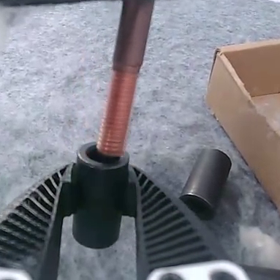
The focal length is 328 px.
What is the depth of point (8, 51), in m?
0.308
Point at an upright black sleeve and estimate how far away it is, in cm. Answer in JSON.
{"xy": [97, 200], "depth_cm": 11.1}
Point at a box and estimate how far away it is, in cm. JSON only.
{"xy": [260, 119], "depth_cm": 16.5}
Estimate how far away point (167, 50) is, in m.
0.305
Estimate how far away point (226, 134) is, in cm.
21.1
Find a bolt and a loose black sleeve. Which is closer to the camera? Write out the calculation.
Bolt: at (122, 94), depth ≈ 10.5 cm
Loose black sleeve: at (207, 182), depth ≈ 16.3 cm
Depths: 10.5 < 16.3
Closer to the camera: bolt
